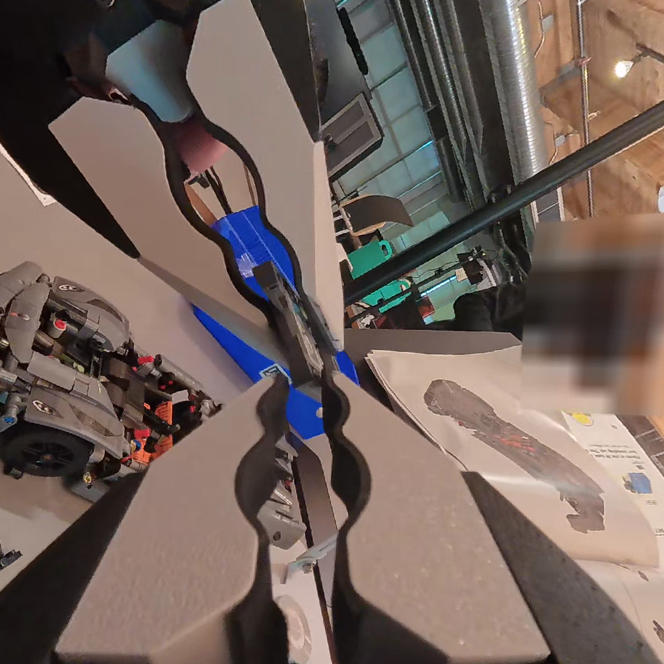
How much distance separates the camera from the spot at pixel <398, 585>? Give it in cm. 6.7 centimetres.
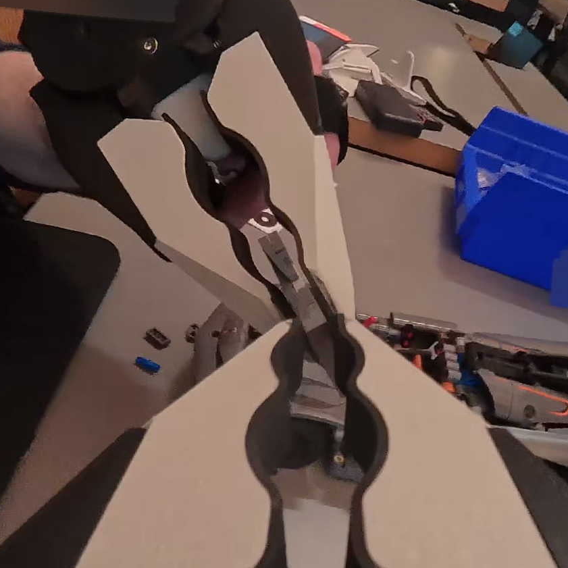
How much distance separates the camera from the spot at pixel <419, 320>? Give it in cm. 37.5 centimetres.
